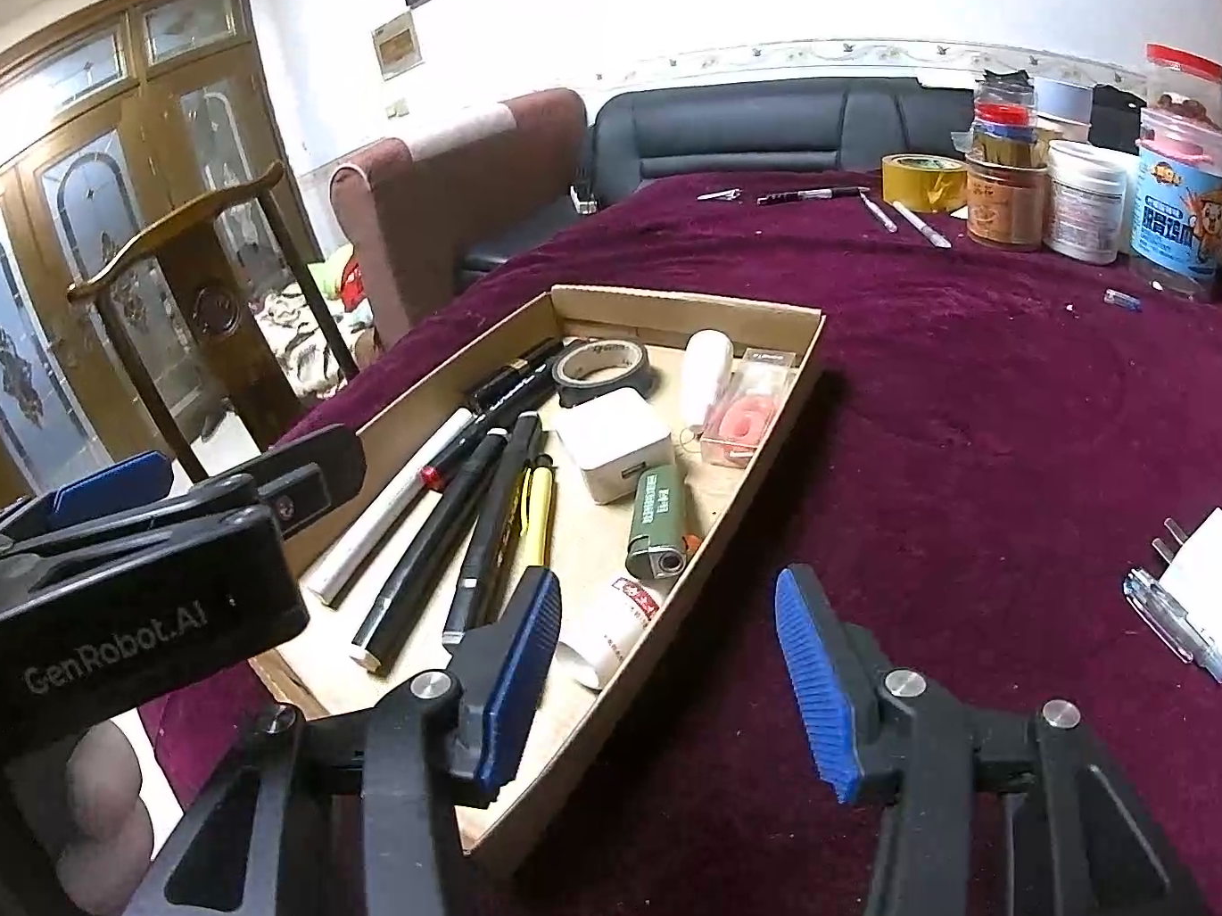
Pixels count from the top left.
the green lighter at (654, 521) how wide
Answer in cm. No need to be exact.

2 centimetres.

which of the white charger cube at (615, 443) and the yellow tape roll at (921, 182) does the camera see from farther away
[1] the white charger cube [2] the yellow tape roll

[2] the yellow tape roll

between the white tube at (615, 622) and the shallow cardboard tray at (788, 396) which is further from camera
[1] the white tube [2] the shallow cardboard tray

[2] the shallow cardboard tray

